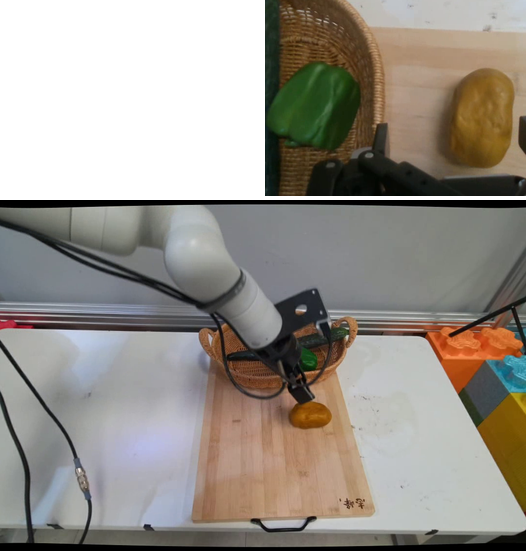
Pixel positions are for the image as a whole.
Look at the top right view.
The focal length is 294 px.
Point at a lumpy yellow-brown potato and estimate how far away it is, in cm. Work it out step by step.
Location: (481, 118)
Edge pixels: (476, 167), (481, 68)
Apparent span = sqrt((481 - 476)**2 + (167 - 68)**2) = 99 px
Physical span ~ 9.4 cm
Depth = focal length * physical span / apparent span = 294 * 9.4 / 99 = 27.9 cm
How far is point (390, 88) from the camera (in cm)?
34.4
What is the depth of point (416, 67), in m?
0.346
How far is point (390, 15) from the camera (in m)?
0.373
